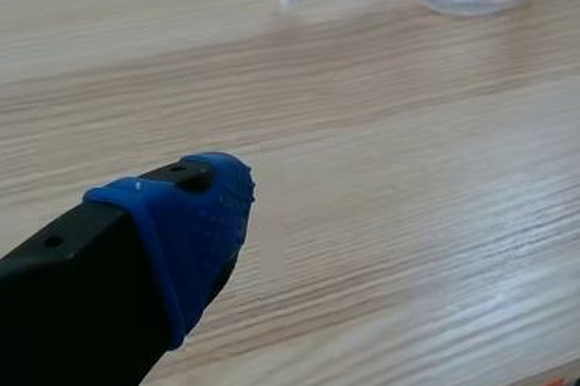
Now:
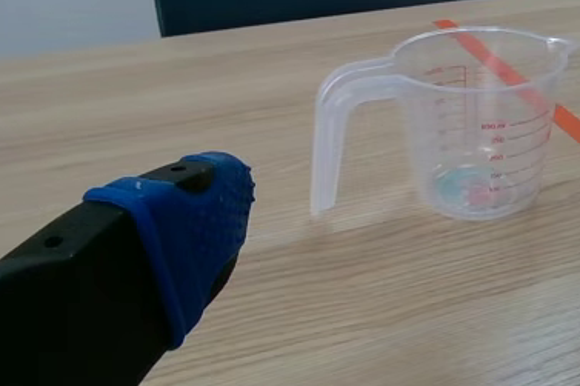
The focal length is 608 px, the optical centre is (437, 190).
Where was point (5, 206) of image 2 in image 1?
out of view
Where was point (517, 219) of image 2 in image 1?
[510, 16]
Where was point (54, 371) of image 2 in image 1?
on the gripper
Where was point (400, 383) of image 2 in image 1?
[377, 182]
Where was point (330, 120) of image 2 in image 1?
out of view
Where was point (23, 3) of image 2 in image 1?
out of view
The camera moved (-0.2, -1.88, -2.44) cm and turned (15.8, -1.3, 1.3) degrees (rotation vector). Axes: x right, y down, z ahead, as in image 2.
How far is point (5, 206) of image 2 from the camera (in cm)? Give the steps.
Match in image 1: out of view, so can't triangulate
Depth by eye ≈ 36.3 cm
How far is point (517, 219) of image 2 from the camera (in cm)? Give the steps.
Match in image 1: (510, 16)
Lens distortion: small
With the camera's turn undone = (510, 16) rotated by (-15.8, 1.3, -1.3) degrees = (519, 186)
Disparity in y = 186 − 219 = -33 px
Pixels from centre = 186 − 190 = -4 px
Depth = (focal length × move down − pixels from centre × move ahead) ÷ disparity = (608 × (-1.88) − (-4) × (-2.44)) ÷ (-33) = (-1143.04 − 9.76) ÷ (-33) = -1152.8 ÷ (-33) = 34.9 cm
